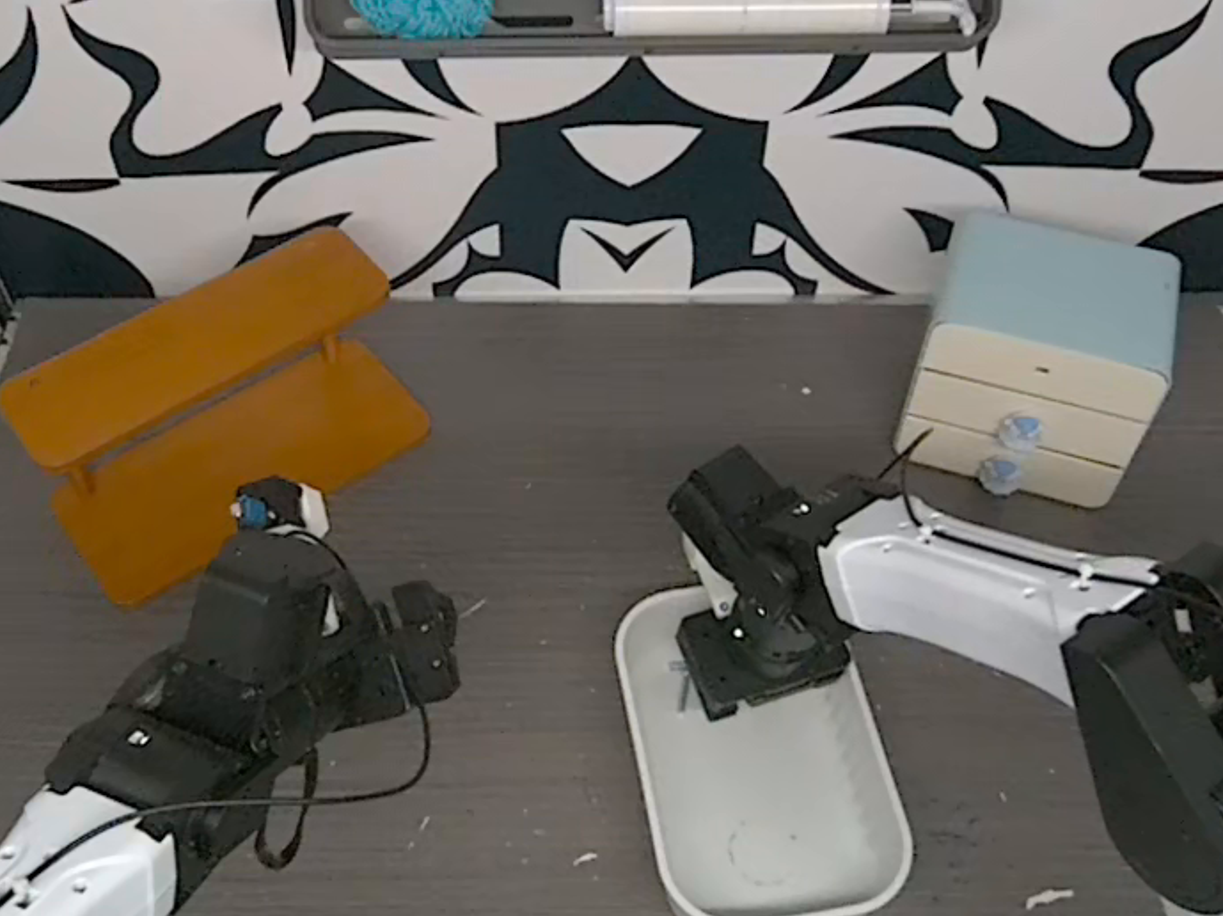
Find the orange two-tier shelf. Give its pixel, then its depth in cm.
(160, 423), 96.1 cm
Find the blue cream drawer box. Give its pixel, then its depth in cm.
(1044, 355), 98.6 cm
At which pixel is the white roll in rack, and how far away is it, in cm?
(632, 4), 91.7 cm
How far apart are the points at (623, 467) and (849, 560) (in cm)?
43.2
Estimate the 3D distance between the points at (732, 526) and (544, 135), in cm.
46.6
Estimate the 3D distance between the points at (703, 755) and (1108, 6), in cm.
64.2
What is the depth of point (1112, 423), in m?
1.003
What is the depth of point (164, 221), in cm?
118.8
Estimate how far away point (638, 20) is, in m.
0.918
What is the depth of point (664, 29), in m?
0.921
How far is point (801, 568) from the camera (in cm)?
72.8
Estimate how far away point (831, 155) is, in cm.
114.6
